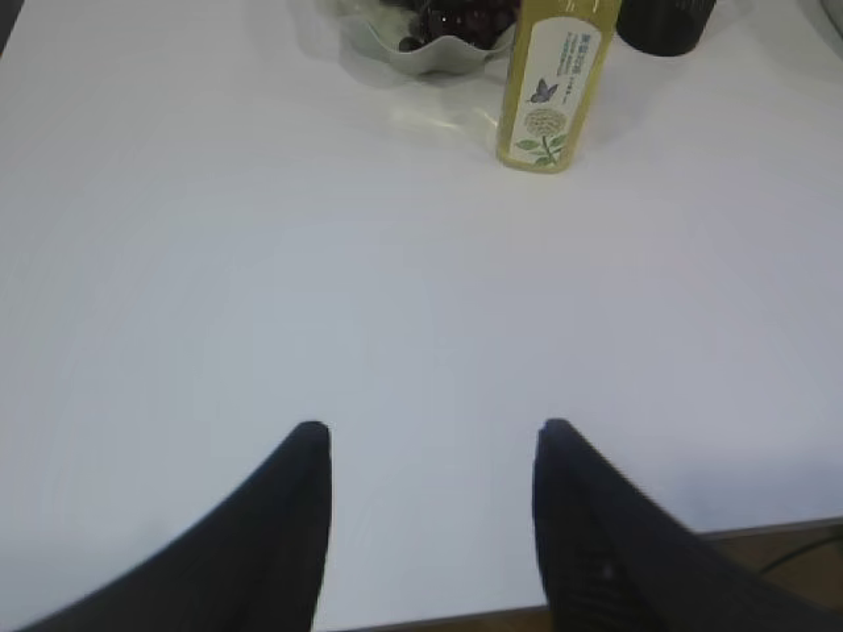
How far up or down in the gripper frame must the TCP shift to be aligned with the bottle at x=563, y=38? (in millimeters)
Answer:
up: 75
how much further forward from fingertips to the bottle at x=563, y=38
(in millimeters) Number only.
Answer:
302
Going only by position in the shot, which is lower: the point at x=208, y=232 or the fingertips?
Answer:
the fingertips
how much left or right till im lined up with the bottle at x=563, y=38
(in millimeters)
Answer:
right: 77
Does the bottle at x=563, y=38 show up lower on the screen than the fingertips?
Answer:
no
